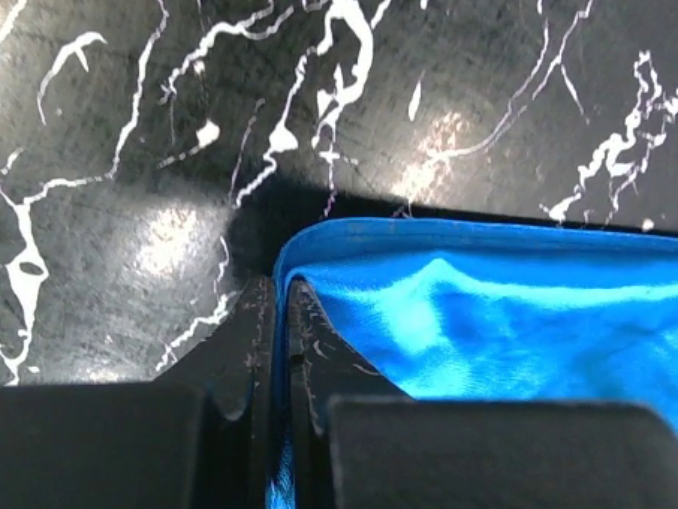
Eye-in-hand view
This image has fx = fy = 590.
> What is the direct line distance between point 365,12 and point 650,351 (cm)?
16.6 centimeters
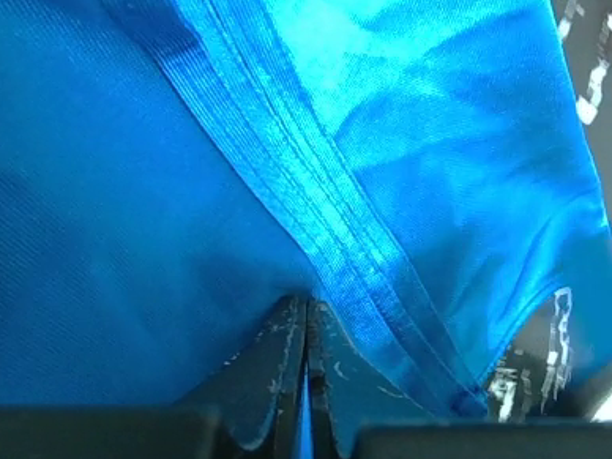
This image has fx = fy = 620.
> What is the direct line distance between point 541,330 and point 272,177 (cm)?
19.5 centimeters
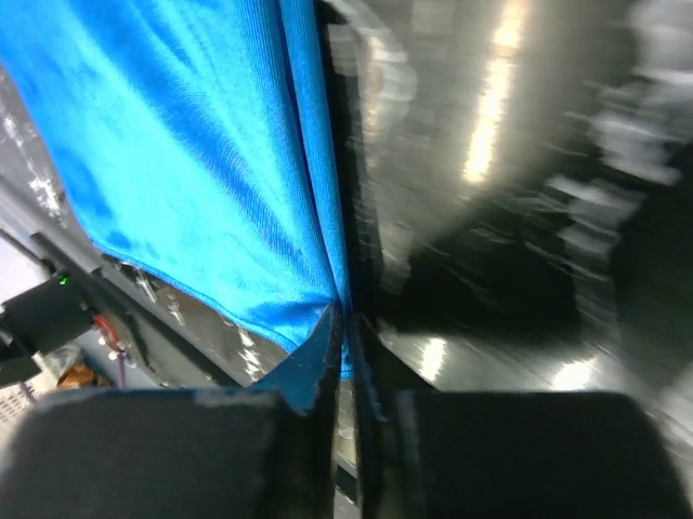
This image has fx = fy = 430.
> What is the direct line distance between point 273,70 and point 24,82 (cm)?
21.6 centimeters
